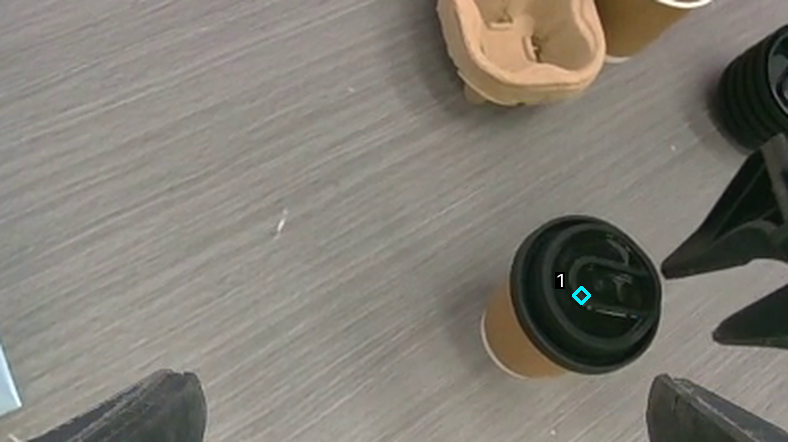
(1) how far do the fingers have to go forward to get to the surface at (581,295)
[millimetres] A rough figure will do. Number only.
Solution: 178
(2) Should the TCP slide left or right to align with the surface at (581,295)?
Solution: right
